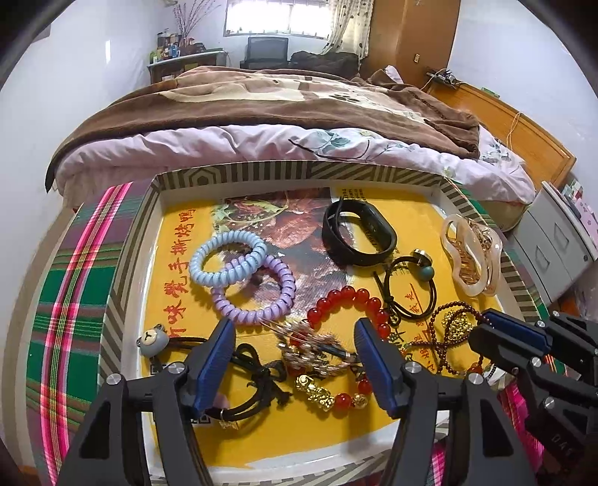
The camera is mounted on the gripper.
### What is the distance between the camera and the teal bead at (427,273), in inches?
Around 6.3 inches.

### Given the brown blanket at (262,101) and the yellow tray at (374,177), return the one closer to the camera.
The yellow tray.

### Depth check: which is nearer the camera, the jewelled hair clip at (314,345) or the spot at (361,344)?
The spot at (361,344).

